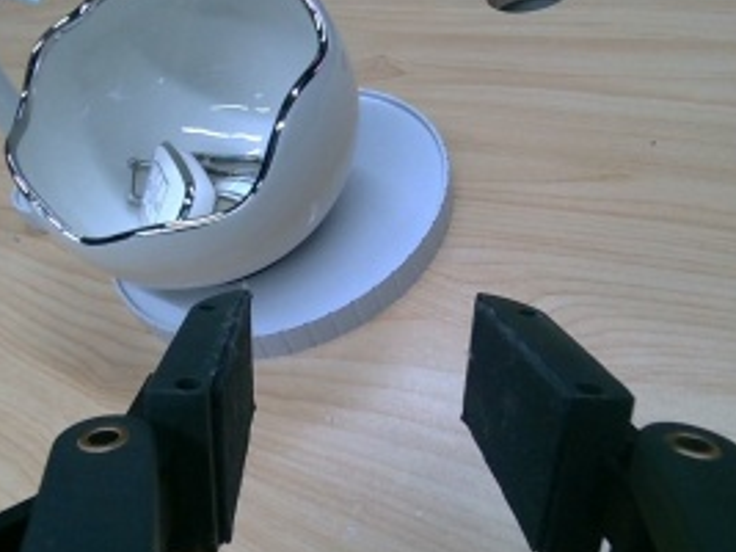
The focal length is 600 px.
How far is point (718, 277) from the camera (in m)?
0.21
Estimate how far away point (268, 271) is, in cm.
25.8
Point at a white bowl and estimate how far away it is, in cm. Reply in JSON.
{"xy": [183, 136], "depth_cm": 28.1}
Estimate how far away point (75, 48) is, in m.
0.25
